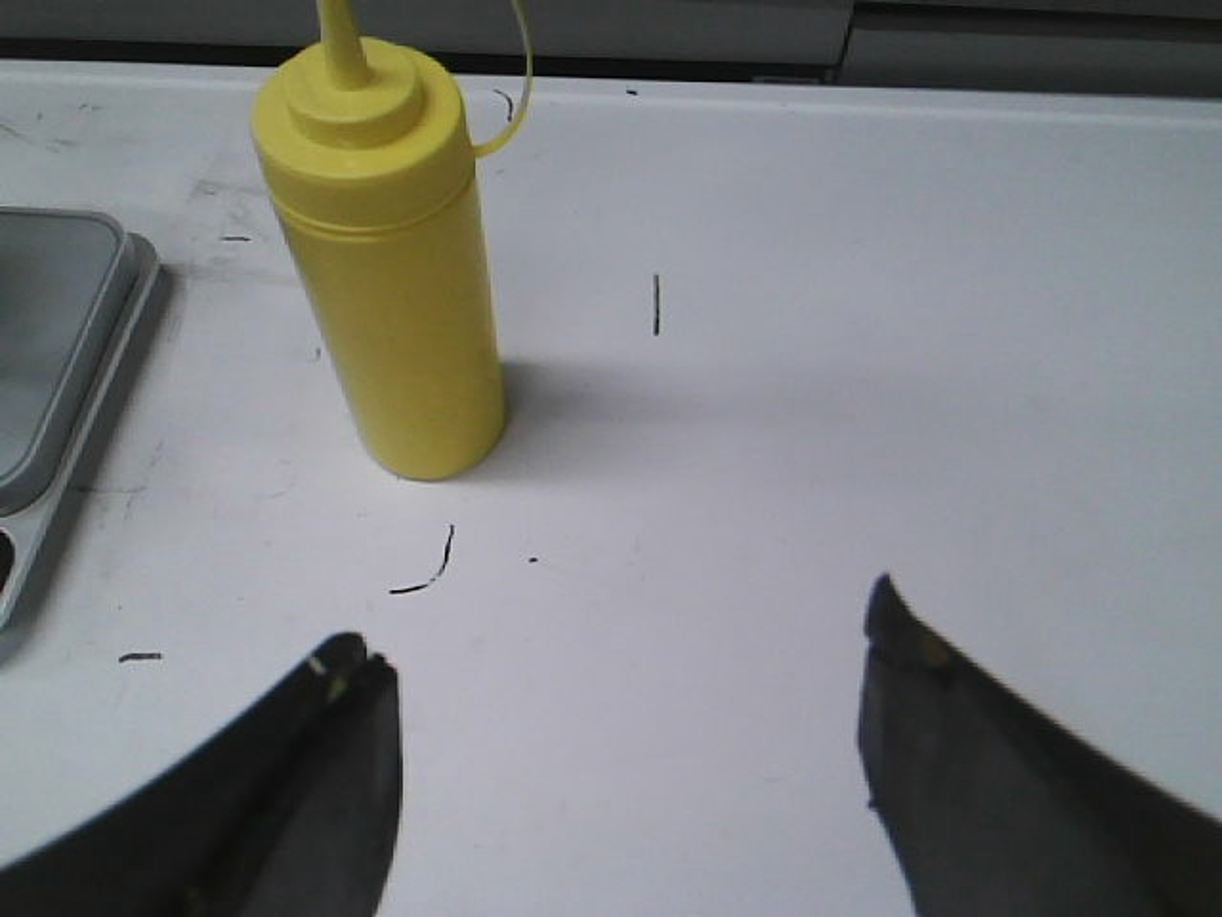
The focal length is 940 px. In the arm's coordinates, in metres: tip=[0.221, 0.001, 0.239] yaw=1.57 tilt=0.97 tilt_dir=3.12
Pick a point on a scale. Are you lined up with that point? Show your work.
Scale: at (79, 277)
Where the gripper would land if lowered vertically: below the image
Offset right in the image: about -0.222 m
Offset up in the image: about 0.247 m
Image right, in the arm's axes = (cos(yaw), sin(yaw)) = (cos(1.57), sin(1.57)) = (0.001, 1.000)
Image up, in the arm's axes = (-sin(yaw), cos(yaw)) = (-1.000, 0.001)
Move = offset right * image right + offset up * image up = -0.222 * (0.001, 1.000) + 0.247 * (-1.000, 0.001) = (-0.247, -0.222) m
New position = tip + move = (0.221, 0.001) + (-0.247, -0.222) = (-0.026, -0.221) m
Length of the move = sqrt((-0.247)^2 + (-0.222)^2) = 0.332 m
Lined up (within 0.02 m)? 0.332 >= 0.02, so no
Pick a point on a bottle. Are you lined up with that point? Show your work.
Bottle: at (363, 142)
Where the gripper would land if lowered vertically: below the image
Offset right in the image: about -0.067 m
Offset up in the image: about 0.174 m
Image right, in the arm's axes = (cos(yaw), sin(yaw)) = (cos(1.57), sin(1.57)) = (0.001, 1.000)
Image up, in the arm's axes = (-sin(yaw), cos(yaw)) = (-1.000, 0.001)
Move = offset right * image right + offset up * image up = -0.067 * (0.001, 1.000) + 0.174 * (-1.000, 0.001) = (-0.174, -0.067) m
New position = tip + move = (0.221, 0.001) + (-0.174, -0.067) = (0.047, -0.066) m
Length of the move = sqrt((-0.174)^2 + (-0.067)^2) = 0.186 m
Lined up (within 0.02 m)? 0.186 >= 0.02, so no
